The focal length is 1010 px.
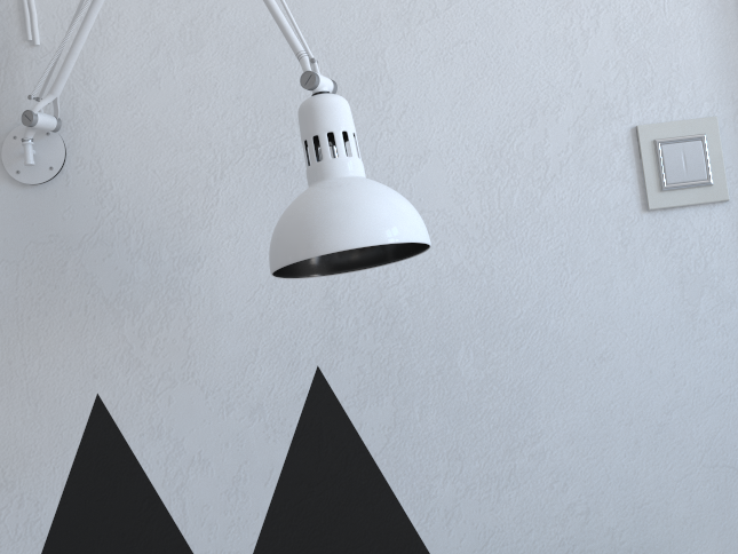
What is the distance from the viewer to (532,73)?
4.96 feet

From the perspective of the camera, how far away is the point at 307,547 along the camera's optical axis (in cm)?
146

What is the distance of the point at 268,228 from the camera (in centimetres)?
151

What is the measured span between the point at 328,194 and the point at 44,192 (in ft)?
1.79

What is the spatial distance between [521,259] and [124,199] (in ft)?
1.94

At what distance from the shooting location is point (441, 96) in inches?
59.7

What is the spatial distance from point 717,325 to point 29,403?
1.01m

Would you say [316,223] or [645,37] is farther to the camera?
[645,37]

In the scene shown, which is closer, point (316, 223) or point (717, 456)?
point (316, 223)

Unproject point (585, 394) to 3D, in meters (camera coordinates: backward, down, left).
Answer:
(-1.46, 0.17, -0.32)

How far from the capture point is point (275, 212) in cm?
151

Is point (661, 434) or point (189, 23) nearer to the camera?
point (661, 434)

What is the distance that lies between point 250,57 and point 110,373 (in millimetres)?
508

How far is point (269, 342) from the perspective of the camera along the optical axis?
4.91ft

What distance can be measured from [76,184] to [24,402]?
12.8 inches

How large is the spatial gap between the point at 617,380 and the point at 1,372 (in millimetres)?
894

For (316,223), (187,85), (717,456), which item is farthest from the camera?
(187,85)

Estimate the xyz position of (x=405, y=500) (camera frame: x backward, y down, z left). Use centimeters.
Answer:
(-146, 32, -5)

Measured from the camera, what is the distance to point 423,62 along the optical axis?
4.99 feet

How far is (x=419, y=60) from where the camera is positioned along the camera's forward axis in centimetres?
152

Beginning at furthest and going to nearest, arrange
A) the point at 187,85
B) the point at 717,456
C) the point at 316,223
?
the point at 187,85
the point at 717,456
the point at 316,223

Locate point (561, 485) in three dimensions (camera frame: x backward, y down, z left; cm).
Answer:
(-145, 30, -28)

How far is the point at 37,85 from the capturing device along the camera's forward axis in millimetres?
1493
